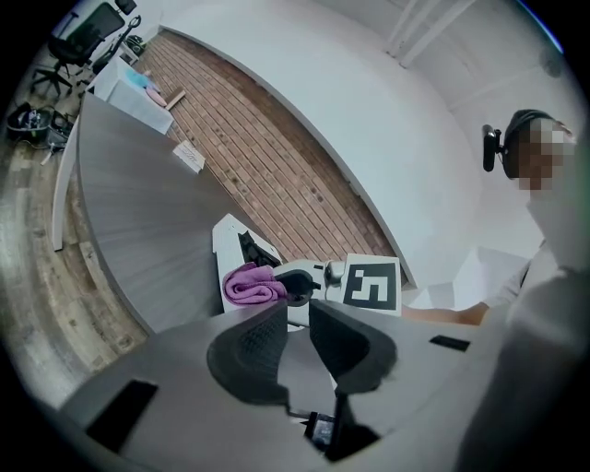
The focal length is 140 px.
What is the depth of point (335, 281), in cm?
16.3
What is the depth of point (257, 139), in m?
0.828
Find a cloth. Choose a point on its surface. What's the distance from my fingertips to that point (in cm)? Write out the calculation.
Where the fingertips would meet: at (307, 297), depth: about 11.0 cm
Cloth: at (252, 283), depth: about 17.1 cm
Forward = object depth - fingertip depth = 17.1 - 11.0 = 6.1 cm
Right of the fingertips: about -6.7 cm
Down from the fingertips: about 1.2 cm
Total distance = sqrt(forward^2 + right^2 + down^2) = sqrt(6.1^2 + (-6.7)^2 + 1.2^2) = 9.1 cm
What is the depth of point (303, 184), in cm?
88.9
